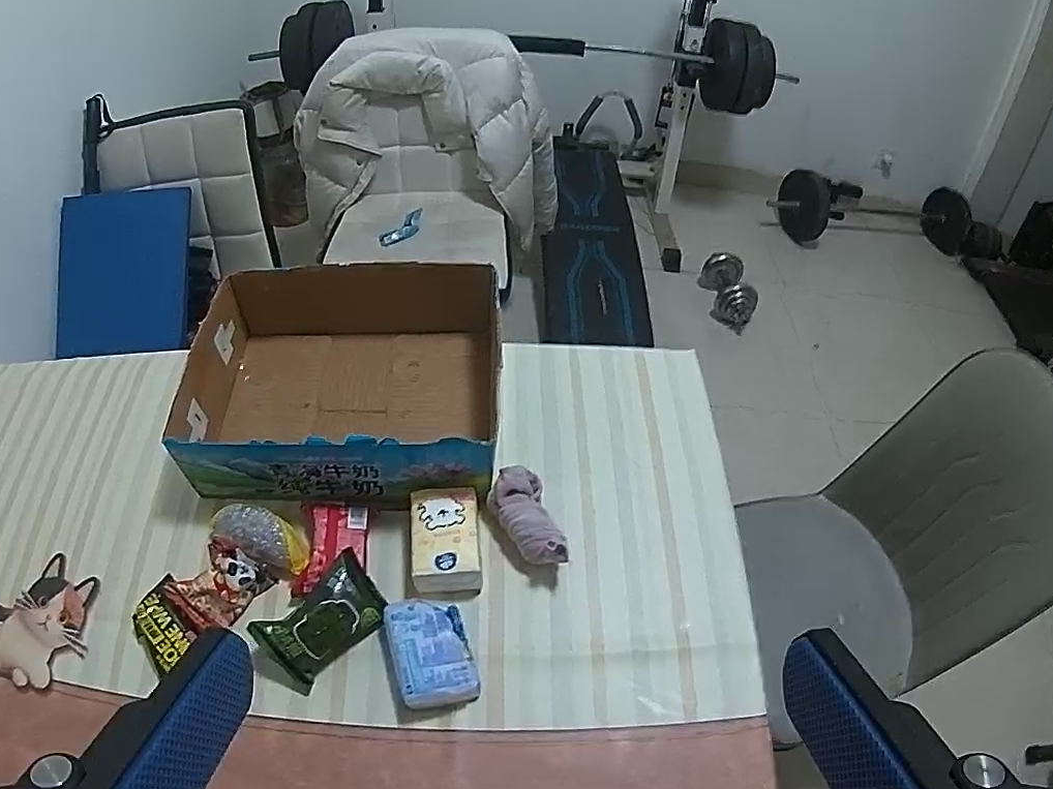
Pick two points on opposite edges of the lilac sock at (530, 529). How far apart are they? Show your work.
Physical size ≈ 10.7 cm
Edges: (503, 468), (546, 565)
Apparent size = √((546 - 503)² + (565 - 468)²) = 106 px
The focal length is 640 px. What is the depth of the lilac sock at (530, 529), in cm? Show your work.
Depth = focal length × physical size / apparent size = 640 × 10.7 / 106 = 64.6 cm
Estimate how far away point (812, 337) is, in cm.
195.2
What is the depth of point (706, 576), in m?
0.649
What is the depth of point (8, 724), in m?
0.489
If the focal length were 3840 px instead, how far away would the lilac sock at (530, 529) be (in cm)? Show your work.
Depth = focal length × physical size / apparent size = 3840 × 10.7 / 106 = 387.6 cm
